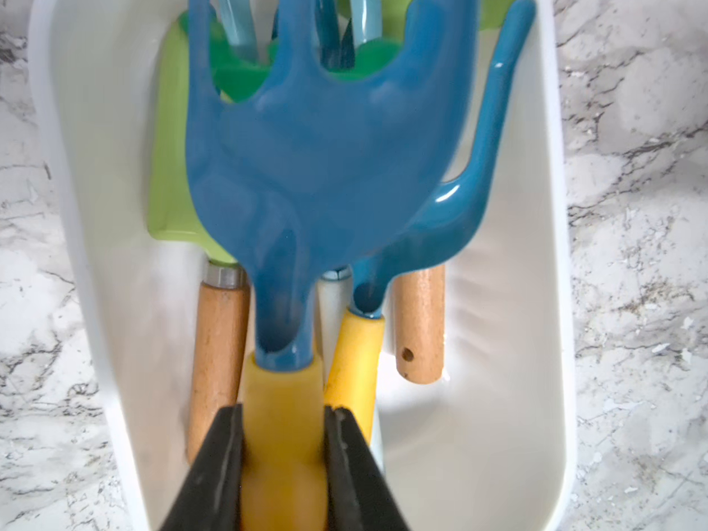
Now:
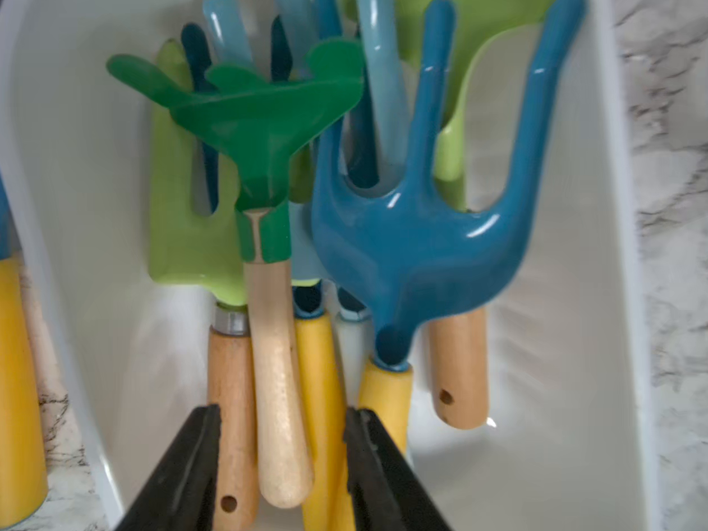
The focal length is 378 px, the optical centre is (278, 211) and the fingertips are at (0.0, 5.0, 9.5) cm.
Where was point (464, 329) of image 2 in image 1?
[426, 292]
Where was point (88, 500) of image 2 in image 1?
[70, 449]
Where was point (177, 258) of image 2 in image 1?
[174, 216]
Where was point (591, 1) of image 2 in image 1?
[534, 13]
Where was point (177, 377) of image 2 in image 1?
[166, 329]
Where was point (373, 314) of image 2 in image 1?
[353, 272]
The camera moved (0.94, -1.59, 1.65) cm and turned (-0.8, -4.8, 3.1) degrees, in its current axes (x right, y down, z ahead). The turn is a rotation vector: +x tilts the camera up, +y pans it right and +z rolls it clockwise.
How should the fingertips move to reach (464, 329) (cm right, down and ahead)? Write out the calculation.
In image 1: (426, 292)
Lens distortion: small
Corrected for the turn = (426, 292) rotated by (0.8, 4.8, -3.1) degrees = (468, 280)
Parallax in y = 280 - 329 = -49 px
Pixels from centre = 280 - 211 = 69 px
Depth = (focal length * move down - pixels from centre * move ahead) / parallax = (378 * (-1.59) - 69 * 1.65) / (-49) = (-601.02 - 113.85) / (-49) = -714.87 / (-49) = 14.6 cm
Right of the camera: about 7.2 cm
Down from the camera: about 4.3 cm
From the fingertips = (right, down, depth) - fingertips = (7.2, 4.3, 14.6) - (0.0, 5.0, 9.5) = (7.2, -0.7, 5.1) cm
Between the fingers? no
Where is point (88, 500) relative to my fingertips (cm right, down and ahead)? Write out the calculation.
In image 1: (70, 449)
Lens distortion: small
Corrected for the turn = (70, 449) rotated by (0.8, 4.8, -3.1) degrees = (123, 442)
Parallax in y = 442 - 500 = -58 px
Pixels from centre = 442 - 211 = 231 px
Depth = (focal length * move down - pixels from centre * move ahead) / parallax = (378 * (-1.59) - 231 * 1.65) / (-58) = (-601.02 - 381.15) / (-58) = -982.17 / (-58) = 16.9 cm
Right of the camera: about -8.5 cm
Down from the camera: about 12.1 cm
From the fingertips = (right, down, depth) - fingertips = (-8.5, 12.1, 16.9) - (0.0, 5.0, 9.5) = (-8.5, 7.1, 7.4) cm
Between the fingers? no
